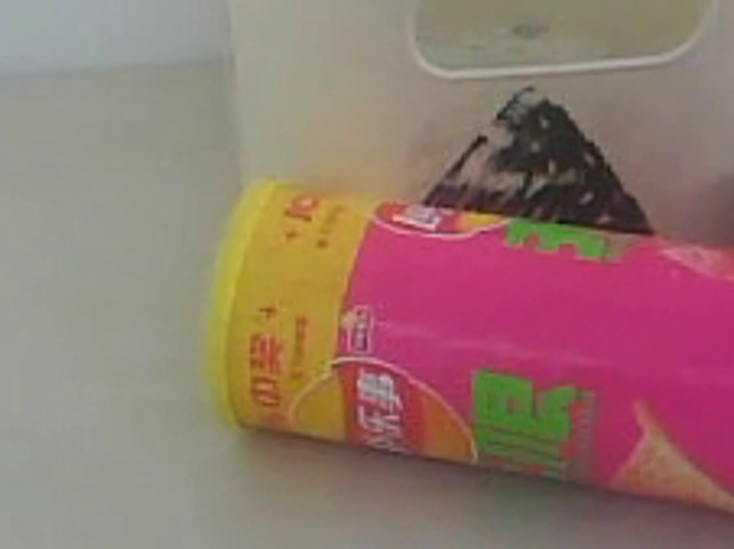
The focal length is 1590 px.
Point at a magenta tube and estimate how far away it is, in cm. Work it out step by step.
Pixel: (664, 368)
Opposite edges: (644, 495), (677, 243)
Apparent size = √((677 - 644)² + (495 - 243)²) = 254 px
Actual size ≈ 6.3 cm
Distance from the camera = focal length × actual size / apparent size = 1590 × 6.3 / 254 = 39.4 cm
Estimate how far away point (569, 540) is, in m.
0.413
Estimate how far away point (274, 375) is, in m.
0.423
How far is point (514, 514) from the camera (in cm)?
42.3
